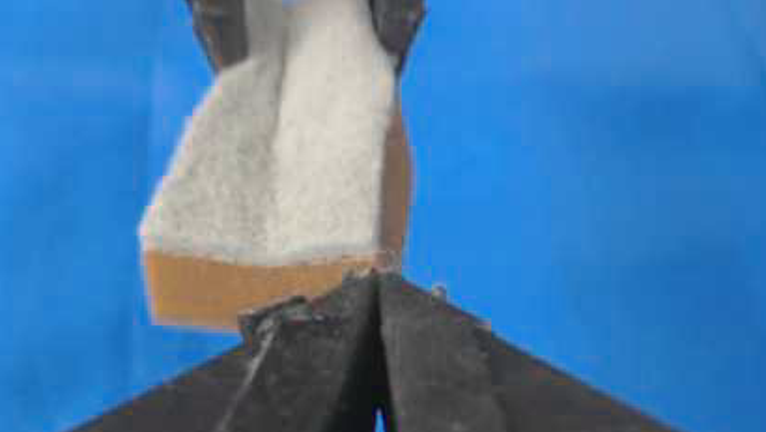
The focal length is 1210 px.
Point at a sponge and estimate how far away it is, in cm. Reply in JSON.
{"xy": [283, 193], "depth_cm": 28.2}
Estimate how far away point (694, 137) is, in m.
0.540
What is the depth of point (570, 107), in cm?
55.8
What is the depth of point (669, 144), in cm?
53.8
